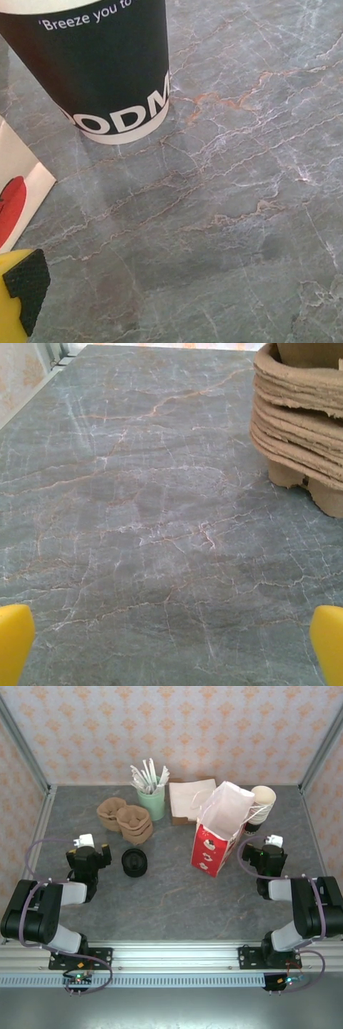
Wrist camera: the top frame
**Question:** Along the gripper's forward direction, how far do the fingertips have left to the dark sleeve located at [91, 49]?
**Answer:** Roughly 2.7 inches.

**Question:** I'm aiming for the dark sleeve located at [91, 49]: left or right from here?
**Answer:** Left.

